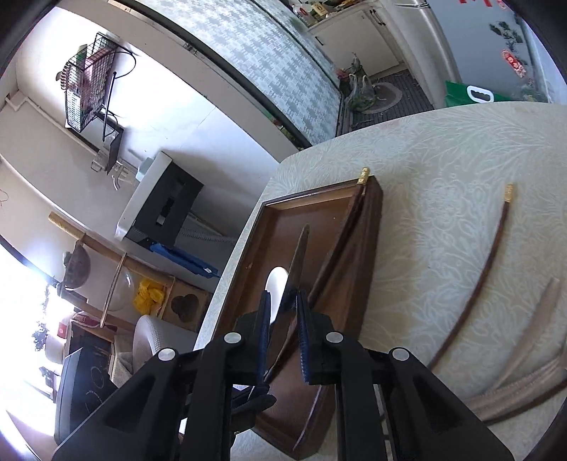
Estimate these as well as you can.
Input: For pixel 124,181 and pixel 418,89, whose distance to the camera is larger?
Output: Pixel 418,89 is farther.
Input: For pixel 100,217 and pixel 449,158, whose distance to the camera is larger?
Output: Pixel 100,217 is farther.
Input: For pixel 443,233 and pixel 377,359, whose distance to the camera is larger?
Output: Pixel 443,233 is farther.
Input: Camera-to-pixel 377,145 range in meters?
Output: About 0.263 m from the camera.
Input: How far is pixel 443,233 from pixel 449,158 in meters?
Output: Straight line: 0.096 m.
